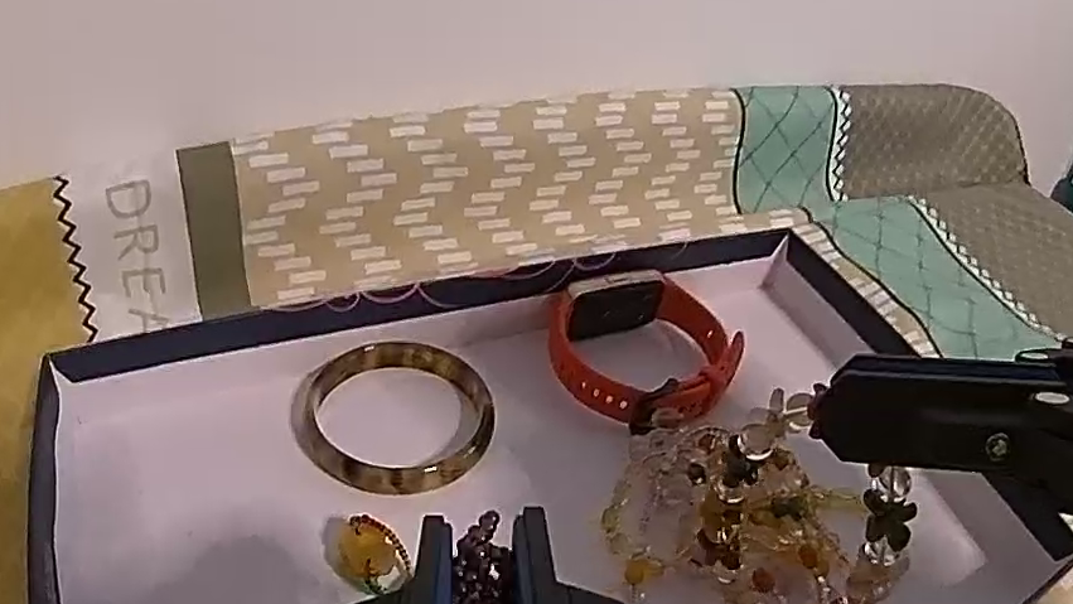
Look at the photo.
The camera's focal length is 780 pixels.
1. Given the location of the tray @ <182, 581>, what camera-frame translation (left/right, up/down, forward/back) would bring the orange watch @ <615, 303> to it? Report lengths in centimetres.
Left 13.5 cm; down 8.2 cm; back 8.5 cm.
2. Would the orange watch turn out narrow enough for fingers spreading to 3 cm? Answer yes or no.
No.
